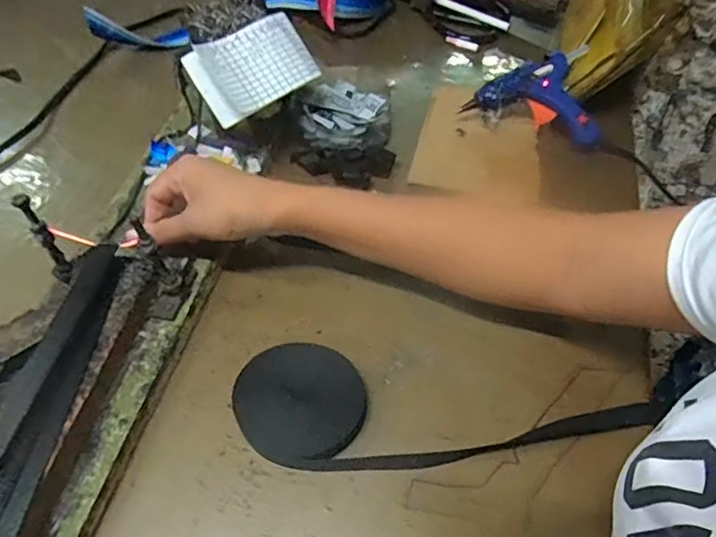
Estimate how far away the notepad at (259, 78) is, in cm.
47.6
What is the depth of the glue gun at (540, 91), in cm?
57.3
